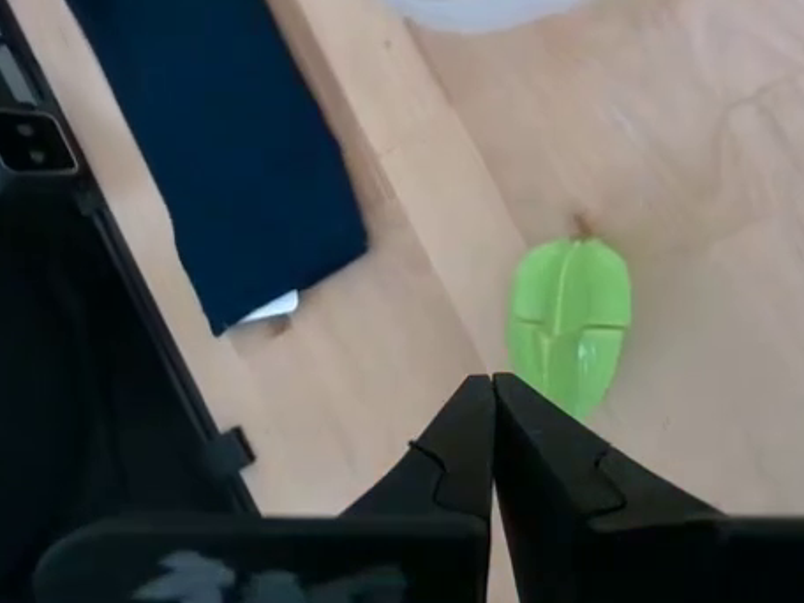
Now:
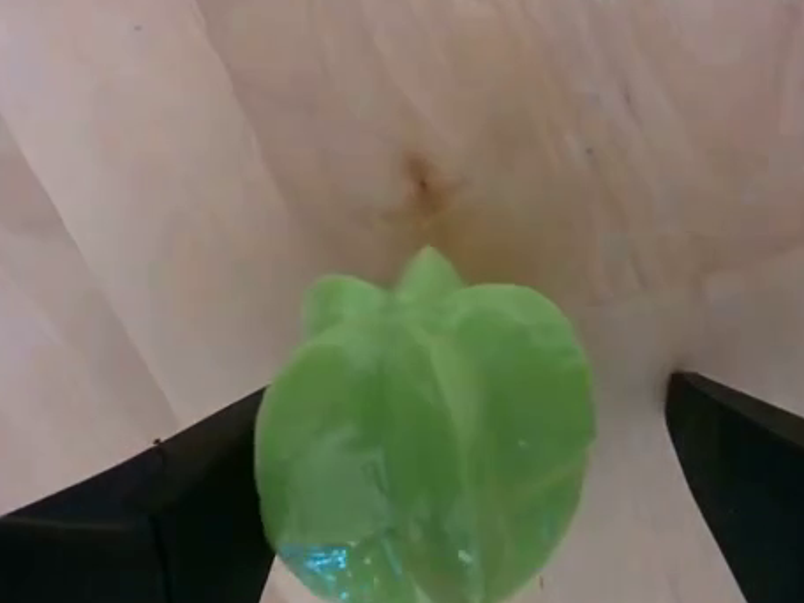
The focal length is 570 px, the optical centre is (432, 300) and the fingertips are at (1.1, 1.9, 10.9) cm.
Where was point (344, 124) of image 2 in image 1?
[546, 205]
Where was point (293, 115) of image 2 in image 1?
[525, 204]
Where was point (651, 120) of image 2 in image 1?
[672, 189]
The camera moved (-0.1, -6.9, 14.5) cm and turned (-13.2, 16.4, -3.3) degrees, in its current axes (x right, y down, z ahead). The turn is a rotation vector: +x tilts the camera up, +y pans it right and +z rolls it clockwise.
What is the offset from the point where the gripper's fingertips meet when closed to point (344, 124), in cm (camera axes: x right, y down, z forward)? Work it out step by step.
Match in image 1: (546, 205)
Lens distortion: small
With the camera's turn undone = (546, 205) rotated by (13.2, -16.4, 3.3) degrees = (392, 67)
Shift in y = 67 − 124 = -57 px
Pixels from centre = 67 − 300 = -233 px
Depth = (focal length × move down − pixels from centre × move ahead) / shift = (570 × (-6.9) − (-233) × 14.5) / (-57) = (-3933 − (-3378.5)) / (-57) = -554.5 / (-57) = 9.7 cm
Right of the camera = (x − centre x) × depth / focal length = (344 − 432) × 9.7 / 570 = -1.5 cm
Down from the camera = (y − centre y) × depth / focal length = (124 − 300) × 9.7 / 570 = -3.0 cm
Offset = (right, down, depth) − fingertips = (-1.5, -3.0, 9.7) − (1.1, 1.9, 10.9) = (-2.6, -4.9, -1.2) cm
If I closed now, would that point be between the fingertips? no
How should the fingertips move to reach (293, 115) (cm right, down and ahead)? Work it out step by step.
Match in image 1: (525, 204)
Lens distortion: small
With the camera's turn undone = (525, 204) rotated by (13.2, -16.4, 3.3) degrees = (370, 62)
Shift in x = 370 − 293 = 77 px
Pixels from centre = 370 − 432 = -62 px
Depth = (focal length × move right − pixels from centre × move ahead) / shift = (570 × (-0.1) − (-62) × 14.5) / 77 = (-57 − (-899)) / 77 = 842 / 77 = 10.9 cm
Right of the camera = (x − centre x) × depth / focal length = (293 − 432) × 10.9 / 570 = -2.7 cm
Down from the camera = (y − centre y) × depth / focal length = (115 − 300) × 10.9 / 570 = -3.5 cm
Offset = (right, down, depth) − fingertips = (-2.7, -3.5, 10.9) − (1.1, 1.9, 10.9) = (-3.8, -5.4, 0.0) cm
If I closed now, would that point be between the fingertips? no
